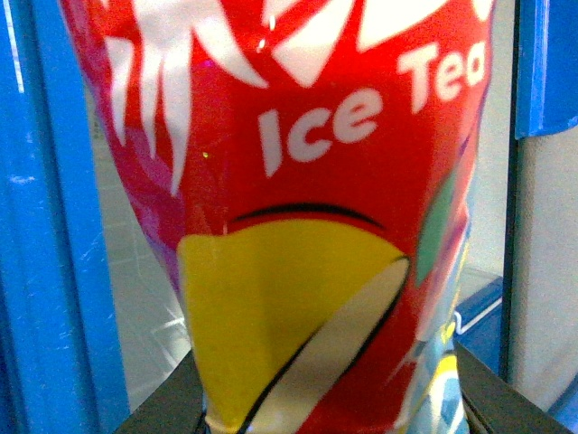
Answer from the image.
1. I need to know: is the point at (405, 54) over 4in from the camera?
No.
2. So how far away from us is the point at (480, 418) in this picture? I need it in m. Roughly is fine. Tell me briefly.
Relative to the camera, the point at (480, 418) sits at a depth of 0.06m.
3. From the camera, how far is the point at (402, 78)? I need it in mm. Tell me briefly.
From the lens, the point at (402, 78) is about 49mm away.
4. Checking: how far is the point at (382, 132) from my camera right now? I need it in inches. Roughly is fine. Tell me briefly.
The distance between the lens and the point at (382, 132) is 2in.
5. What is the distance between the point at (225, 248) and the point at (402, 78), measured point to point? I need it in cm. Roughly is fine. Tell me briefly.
The actual distance between the point at (225, 248) and the point at (402, 78) is close to 3cm.
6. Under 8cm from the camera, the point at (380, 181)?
Yes.
